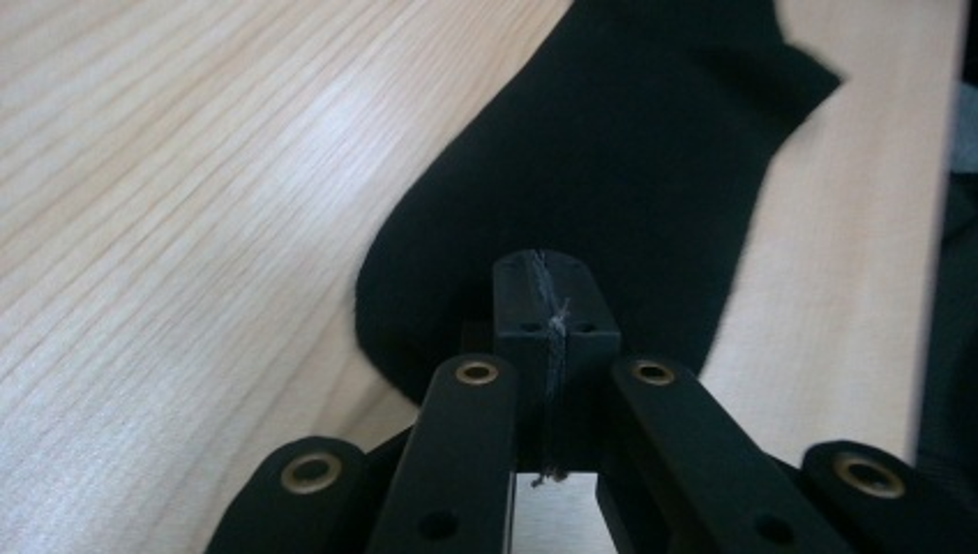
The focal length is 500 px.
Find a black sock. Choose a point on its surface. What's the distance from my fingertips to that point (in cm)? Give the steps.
Where the fingertips would meet: at (534, 306), depth ≈ 11.2 cm
Black sock: at (603, 167), depth ≈ 14.3 cm
Ahead = object depth - fingertip depth = 14.3 - 11.2 = 3.1 cm
Right of the fingertips ≈ 2.3 cm
Down from the fingertips ≈ -3.8 cm
Distance = √(ahead² + right² + down²) = √(3.1² + 2.3² + (-3.8)²) = 5.4 cm
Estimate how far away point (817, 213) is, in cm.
15.6
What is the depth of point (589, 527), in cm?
10.5
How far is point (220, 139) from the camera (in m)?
0.12
